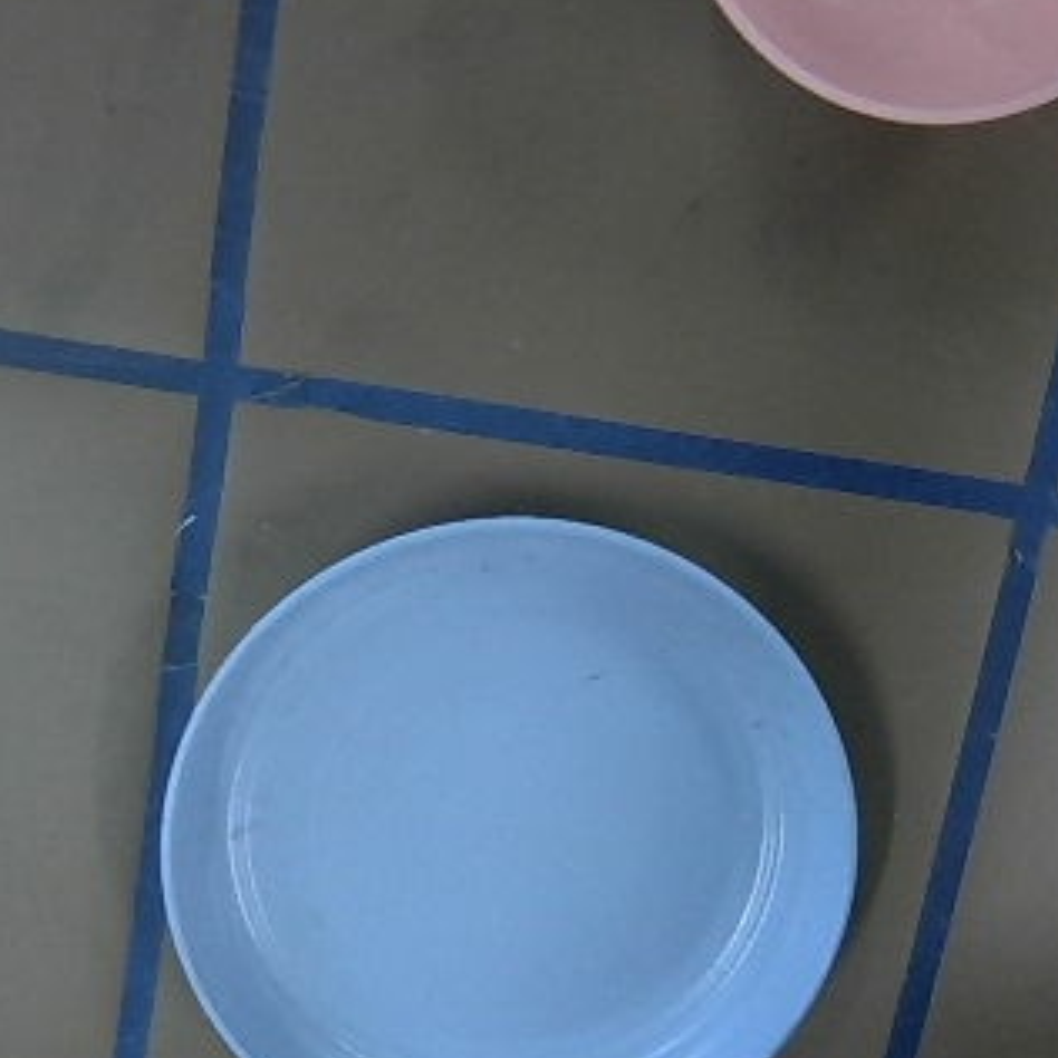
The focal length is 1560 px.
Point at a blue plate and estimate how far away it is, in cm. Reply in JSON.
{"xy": [507, 835], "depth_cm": 46.3}
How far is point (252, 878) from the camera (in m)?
0.460
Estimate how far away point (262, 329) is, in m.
0.433
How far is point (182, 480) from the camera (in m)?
0.442
